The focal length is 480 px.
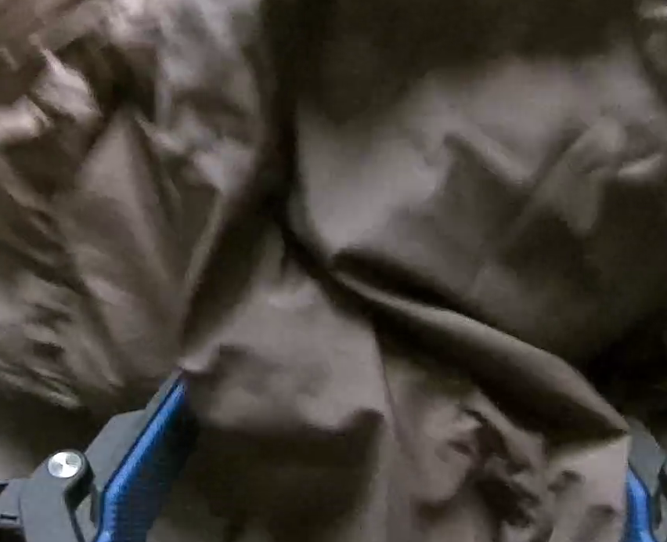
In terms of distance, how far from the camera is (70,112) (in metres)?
0.132

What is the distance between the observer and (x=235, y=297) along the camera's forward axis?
0.336 feet

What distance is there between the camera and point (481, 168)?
0.090 metres

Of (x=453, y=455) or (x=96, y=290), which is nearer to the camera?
(x=453, y=455)

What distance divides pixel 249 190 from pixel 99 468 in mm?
68

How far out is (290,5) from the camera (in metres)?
0.096

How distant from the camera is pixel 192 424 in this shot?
11.1 centimetres

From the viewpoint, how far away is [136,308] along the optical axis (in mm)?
136

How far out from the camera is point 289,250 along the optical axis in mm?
107

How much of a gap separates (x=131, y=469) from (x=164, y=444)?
1.4cm

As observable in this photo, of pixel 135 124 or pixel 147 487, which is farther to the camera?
pixel 135 124

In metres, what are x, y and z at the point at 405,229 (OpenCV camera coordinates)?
(0.014, -0.008, 0.093)

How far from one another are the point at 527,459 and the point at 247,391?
0.196ft

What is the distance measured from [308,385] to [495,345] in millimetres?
38

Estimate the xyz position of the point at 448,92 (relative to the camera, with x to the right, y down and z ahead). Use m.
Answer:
(0.024, -0.037, 0.094)

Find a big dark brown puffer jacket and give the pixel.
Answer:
[450,131]

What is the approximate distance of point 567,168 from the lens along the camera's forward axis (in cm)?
8.8
